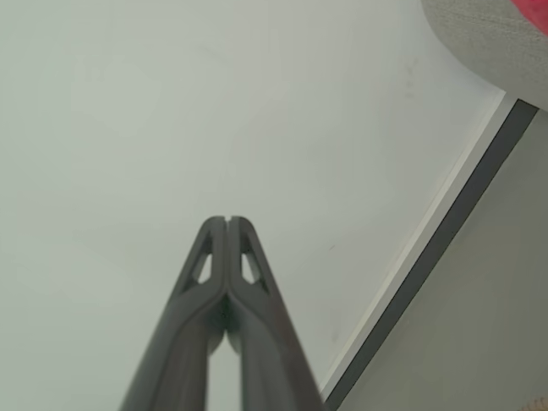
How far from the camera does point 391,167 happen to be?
642 millimetres

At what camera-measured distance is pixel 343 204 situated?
66.0 cm

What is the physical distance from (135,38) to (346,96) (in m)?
0.29

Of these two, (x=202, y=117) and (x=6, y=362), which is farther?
(x=6, y=362)

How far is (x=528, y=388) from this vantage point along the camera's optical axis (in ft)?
1.83

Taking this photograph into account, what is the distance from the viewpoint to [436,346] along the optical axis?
0.72 metres

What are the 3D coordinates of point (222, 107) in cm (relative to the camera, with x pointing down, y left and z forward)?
(-13.3, 7.2, 55.6)

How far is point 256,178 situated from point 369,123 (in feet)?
0.59

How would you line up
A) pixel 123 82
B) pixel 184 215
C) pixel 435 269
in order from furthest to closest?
1. pixel 435 269
2. pixel 184 215
3. pixel 123 82

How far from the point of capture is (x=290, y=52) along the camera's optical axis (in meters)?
0.54

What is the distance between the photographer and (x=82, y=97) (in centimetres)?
51.9

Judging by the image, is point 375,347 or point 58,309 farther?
point 375,347

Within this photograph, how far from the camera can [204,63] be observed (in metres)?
0.52

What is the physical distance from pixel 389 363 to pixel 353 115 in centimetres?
50.3

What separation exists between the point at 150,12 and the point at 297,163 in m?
0.28

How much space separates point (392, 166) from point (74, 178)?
1.550 feet

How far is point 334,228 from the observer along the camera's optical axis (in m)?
0.68

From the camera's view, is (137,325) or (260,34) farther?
(137,325)

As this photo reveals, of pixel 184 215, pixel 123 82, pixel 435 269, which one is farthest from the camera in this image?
pixel 435 269

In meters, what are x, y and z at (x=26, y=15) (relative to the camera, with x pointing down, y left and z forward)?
(-0.230, 0.299, 0.462)

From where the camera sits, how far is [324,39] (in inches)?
21.05

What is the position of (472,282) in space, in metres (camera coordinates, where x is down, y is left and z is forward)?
(0.124, -0.313, 0.687)

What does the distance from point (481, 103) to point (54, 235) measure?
26.29 inches
